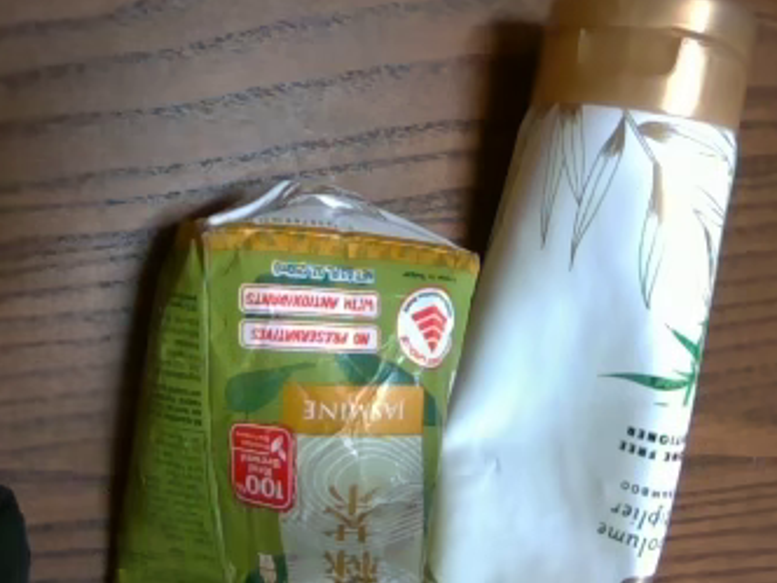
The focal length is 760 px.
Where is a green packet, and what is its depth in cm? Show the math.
Location: (312, 291)
Endpoints: (136, 420), (433, 469)
Apparent size = √((433 − 136)² + (469 − 420)²) = 301 px
Physical size ≈ 5.7 cm
Distance from the camera = focal length × physical size / apparent size = 760 × 5.7 / 301 = 14.4 cm
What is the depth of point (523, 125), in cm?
18.2
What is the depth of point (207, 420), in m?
0.133
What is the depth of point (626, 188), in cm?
15.8
